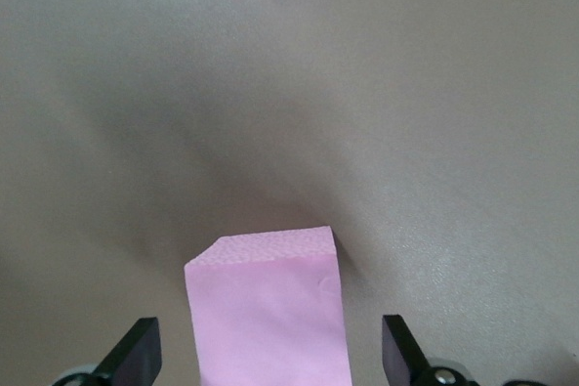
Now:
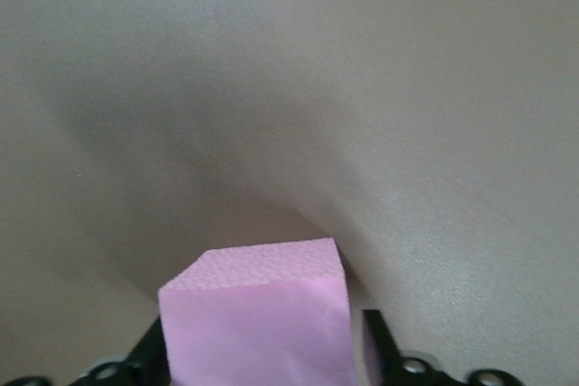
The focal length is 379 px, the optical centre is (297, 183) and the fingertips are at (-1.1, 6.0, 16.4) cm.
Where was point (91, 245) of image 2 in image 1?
[120, 232]
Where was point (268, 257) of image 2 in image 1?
[273, 241]
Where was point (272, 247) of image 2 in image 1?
[278, 234]
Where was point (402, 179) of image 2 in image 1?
[391, 175]
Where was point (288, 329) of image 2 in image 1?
[290, 297]
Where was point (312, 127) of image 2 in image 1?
[312, 129]
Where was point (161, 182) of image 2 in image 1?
[180, 177]
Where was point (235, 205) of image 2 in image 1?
[245, 198]
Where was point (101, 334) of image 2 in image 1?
[127, 308]
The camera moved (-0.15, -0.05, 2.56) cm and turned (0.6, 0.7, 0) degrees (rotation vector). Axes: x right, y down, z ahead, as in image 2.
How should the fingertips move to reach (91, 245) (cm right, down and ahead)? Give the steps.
In image 1: (120, 232)
Lens distortion: small
With the camera's turn undone = (120, 232) rotated by (-0.6, -0.7, 0) degrees = (114, 236)
Disparity in x = 114 - 91 = 23 px
Pixels from centre = 114 - 297 = -183 px
Depth = (focal length × move right - pixels from centre × move ahead) / disparity = (379 × (-0.15) - (-183) × 2.56) / 23 = (-56.85 - (-468.48)) / 23 = 411.63 / 23 = 17.9 cm
Right of the camera = (x - centre x) × depth / focal length = (91 - 297) × 17.9 / 379 = -9.7 cm
Down from the camera = (y - centre y) × depth / focal length = (245 - 183) × 17.9 / 379 = 2.9 cm
Offset = (right, down, depth) - fingertips = (-9.7, 2.9, 17.9) - (-1.1, 6.0, 16.4) = (-8.6, -3.1, 1.5) cm
Between the fingers? no
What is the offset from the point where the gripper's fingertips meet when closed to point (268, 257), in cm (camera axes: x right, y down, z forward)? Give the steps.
In image 1: (273, 241)
Lens distortion: small
With the camera's turn undone = (273, 241) rotated by (-0.6, -0.7, 0) degrees = (268, 245)
Disparity in y = 245 - 257 = -12 px
Pixels from centre = 245 - 183 = 62 px
Depth = (focal length × move down - pixels from centre × move ahead) / disparity = (379 × (-0.05) - 62 × 2.56) / (-12) = (-18.95 - 158.72) / (-12) = -177.67 / (-12) = 14.8 cm
Right of the camera = (x - centre x) × depth / focal length = (268 - 297) × 14.8 / 379 = -1.1 cm
Down from the camera = (y - centre y) × depth / focal length = (257 - 183) × 14.8 / 379 = 2.9 cm
Offset = (right, down, depth) - fingertips = (-1.1, 2.9, 14.8) - (-1.1, 6.0, 16.4) = (0.0, -3.1, -1.6) cm
Between the fingers? no
